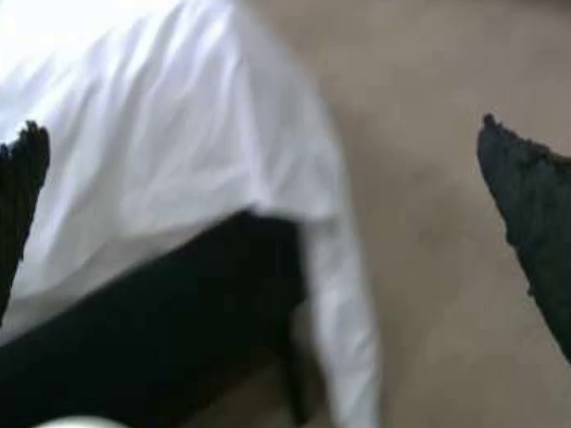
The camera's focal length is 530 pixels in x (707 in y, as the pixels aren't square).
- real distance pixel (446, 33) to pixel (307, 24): 0.57 m.
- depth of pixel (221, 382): 0.97 m.
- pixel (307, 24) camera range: 2.17 m.
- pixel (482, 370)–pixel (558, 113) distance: 0.71 m.
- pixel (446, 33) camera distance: 1.86 m.
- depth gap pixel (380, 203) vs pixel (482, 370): 0.35 m.
